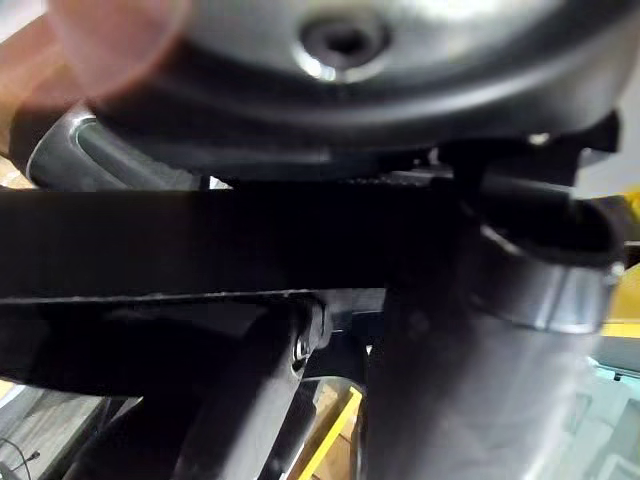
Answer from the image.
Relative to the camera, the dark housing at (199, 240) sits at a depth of 92 mm.
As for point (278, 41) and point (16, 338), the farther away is point (16, 338).
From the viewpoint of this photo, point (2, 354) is 128 mm away.
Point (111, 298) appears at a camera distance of 95 mm.
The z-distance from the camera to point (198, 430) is 81 mm.
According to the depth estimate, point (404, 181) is 76 mm from the camera.
